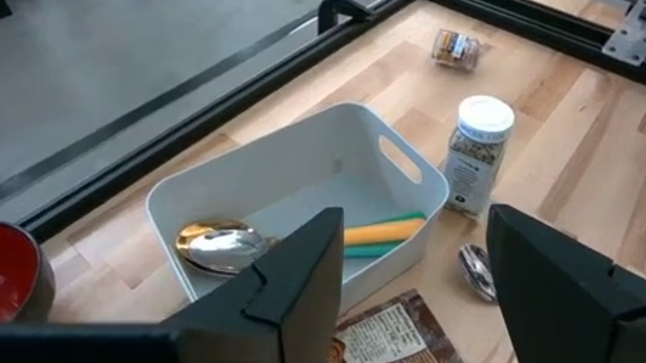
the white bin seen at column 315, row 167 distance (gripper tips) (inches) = 13.1
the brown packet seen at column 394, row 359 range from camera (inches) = 12.9
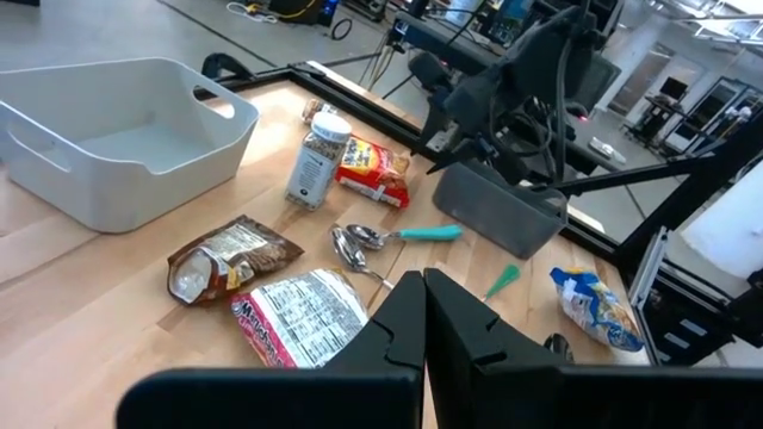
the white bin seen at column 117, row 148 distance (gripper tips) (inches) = 16.8
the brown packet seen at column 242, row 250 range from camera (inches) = 14.0
